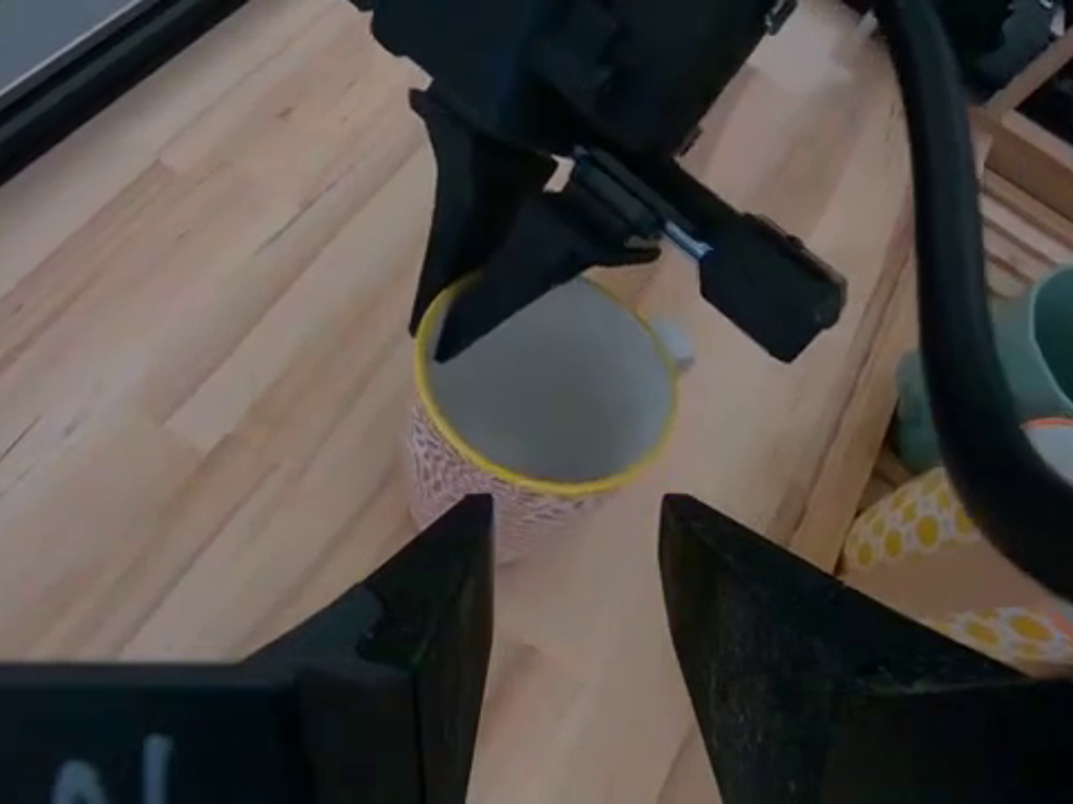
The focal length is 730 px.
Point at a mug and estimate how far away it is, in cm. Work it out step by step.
Pixel: (546, 412)
Endpoints: (414, 361), (644, 466)
Apparent size = sqrt((644 - 414)**2 + (466 - 361)**2) = 253 px
Actual size ~ 7.7 cm
Depth = focal length * actual size / apparent size = 730 * 7.7 / 253 = 22.2 cm
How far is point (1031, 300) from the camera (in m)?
0.303
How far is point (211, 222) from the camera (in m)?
0.342
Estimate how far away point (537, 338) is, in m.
0.238
